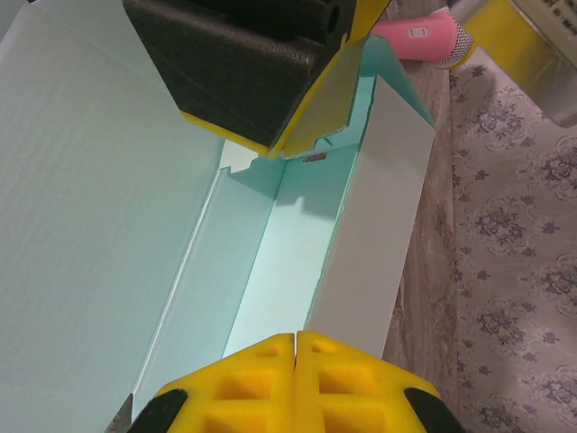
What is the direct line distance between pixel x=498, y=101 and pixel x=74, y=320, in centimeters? ~42.6 cm
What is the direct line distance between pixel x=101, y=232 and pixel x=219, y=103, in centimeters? ~8.5 cm
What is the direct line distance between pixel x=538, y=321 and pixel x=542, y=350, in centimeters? ~3.1 cm
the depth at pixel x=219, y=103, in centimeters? 10.2 cm, roughly.
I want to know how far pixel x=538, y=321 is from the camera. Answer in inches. Looks like 14.7 in.
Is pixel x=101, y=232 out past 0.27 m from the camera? No.
